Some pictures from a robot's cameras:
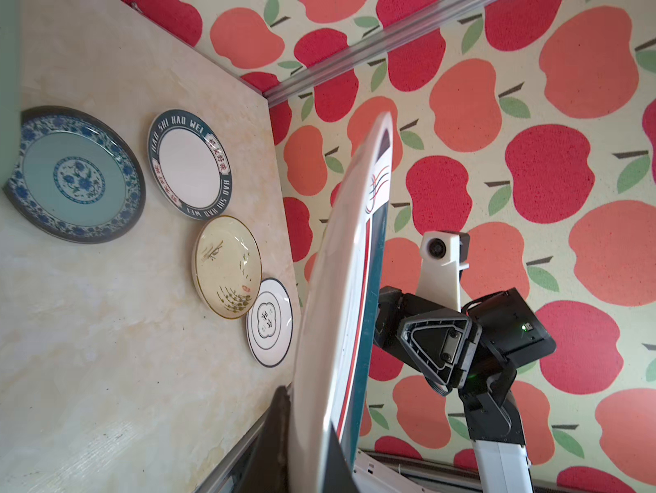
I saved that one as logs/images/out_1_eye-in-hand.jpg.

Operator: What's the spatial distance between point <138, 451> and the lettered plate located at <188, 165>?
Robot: 0.402 meters
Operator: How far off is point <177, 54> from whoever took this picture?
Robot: 0.473 meters
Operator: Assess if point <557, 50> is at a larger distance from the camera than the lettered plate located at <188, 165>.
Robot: yes
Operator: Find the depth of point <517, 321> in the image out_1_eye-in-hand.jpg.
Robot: 0.331 meters
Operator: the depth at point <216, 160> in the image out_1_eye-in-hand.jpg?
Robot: 0.522 meters
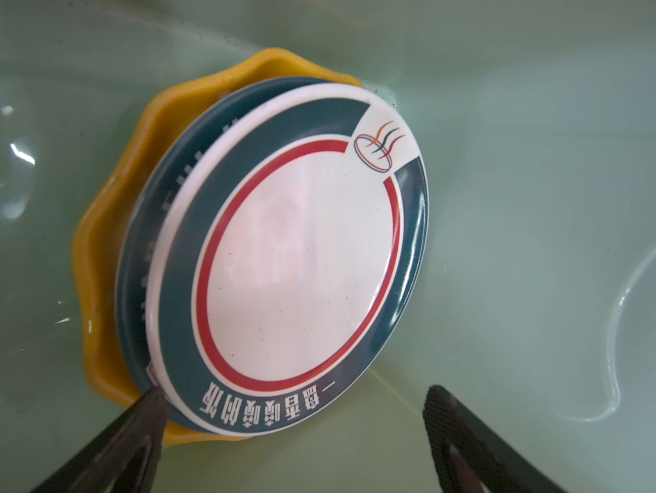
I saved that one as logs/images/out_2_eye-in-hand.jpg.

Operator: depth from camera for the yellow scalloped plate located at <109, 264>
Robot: 0.089 meters
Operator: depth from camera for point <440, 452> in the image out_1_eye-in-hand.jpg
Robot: 0.762 meters
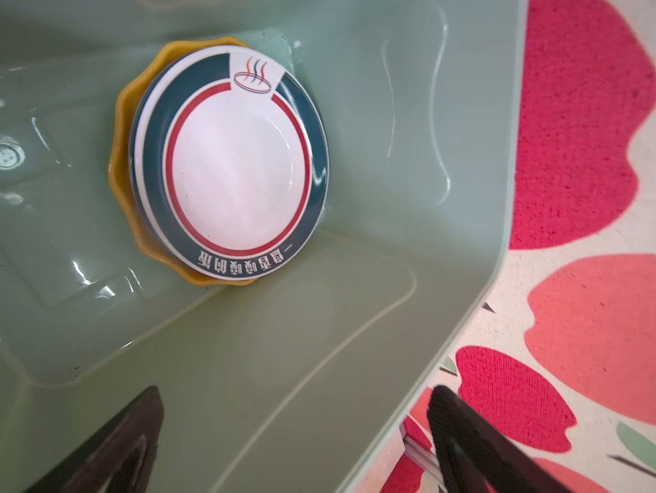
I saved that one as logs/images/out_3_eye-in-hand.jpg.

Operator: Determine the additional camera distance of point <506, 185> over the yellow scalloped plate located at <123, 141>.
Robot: 0.040 meters
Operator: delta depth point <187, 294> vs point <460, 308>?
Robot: 0.036 meters
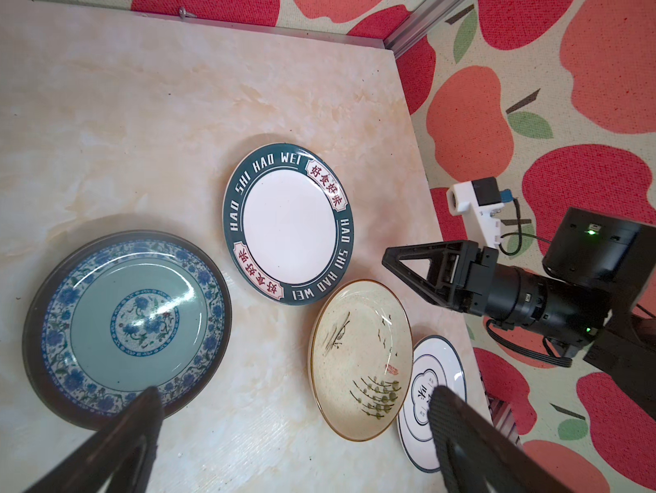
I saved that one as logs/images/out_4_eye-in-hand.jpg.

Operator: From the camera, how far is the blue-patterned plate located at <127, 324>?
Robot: 0.220 meters
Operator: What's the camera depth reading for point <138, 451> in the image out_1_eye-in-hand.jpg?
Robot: 0.329 meters
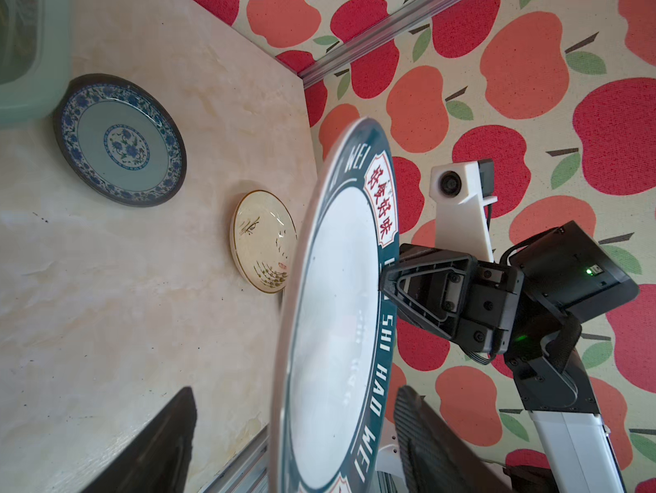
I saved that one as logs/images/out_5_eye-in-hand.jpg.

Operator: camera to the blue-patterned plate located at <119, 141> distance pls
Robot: 0.311 meters
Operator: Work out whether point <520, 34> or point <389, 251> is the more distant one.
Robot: point <520, 34>
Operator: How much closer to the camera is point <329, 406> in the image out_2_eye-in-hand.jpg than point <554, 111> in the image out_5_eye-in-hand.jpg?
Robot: 0.385 meters
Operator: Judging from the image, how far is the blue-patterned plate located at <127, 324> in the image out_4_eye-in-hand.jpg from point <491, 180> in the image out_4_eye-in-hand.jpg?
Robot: 0.397 meters
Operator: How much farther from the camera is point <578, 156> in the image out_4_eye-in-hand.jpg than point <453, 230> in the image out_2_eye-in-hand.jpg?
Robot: 0.232 meters
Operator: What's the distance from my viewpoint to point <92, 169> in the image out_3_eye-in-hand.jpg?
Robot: 0.181 meters
